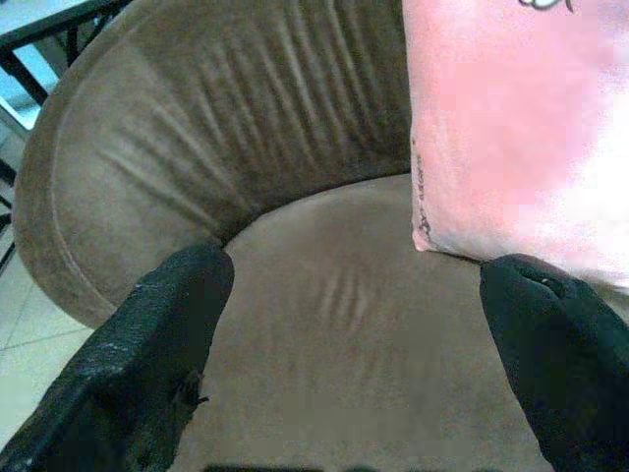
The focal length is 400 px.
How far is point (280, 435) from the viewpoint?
1.513ft

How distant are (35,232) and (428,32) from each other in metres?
0.530

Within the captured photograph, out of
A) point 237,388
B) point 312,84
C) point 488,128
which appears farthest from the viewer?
point 312,84

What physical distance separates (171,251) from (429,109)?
42.2 centimetres

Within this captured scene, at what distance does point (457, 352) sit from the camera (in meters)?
0.456

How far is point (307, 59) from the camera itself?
588 mm

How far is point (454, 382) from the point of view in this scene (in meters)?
0.438

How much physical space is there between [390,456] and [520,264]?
0.395 m

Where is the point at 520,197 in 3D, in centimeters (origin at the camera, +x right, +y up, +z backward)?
(19.9, 3.9, -39.3)

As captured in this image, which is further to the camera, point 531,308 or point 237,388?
point 237,388

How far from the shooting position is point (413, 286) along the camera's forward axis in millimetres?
523

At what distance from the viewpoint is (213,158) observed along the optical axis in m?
0.635

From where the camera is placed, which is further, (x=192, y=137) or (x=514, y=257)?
(x=192, y=137)

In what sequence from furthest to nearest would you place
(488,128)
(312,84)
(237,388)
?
(312,84) > (237,388) > (488,128)

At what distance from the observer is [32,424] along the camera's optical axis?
6.6 cm

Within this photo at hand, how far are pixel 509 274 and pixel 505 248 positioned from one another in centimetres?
37.5

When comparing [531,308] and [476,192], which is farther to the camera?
[476,192]

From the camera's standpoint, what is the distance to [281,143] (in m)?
0.645

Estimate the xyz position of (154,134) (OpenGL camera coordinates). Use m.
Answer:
(-0.242, 0.150, -0.588)

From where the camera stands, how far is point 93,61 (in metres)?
0.571

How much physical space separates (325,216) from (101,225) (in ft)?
1.082

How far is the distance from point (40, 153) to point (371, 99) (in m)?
0.469

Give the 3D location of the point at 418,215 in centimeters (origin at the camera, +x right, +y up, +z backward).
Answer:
(13.1, 2.7, -53.0)
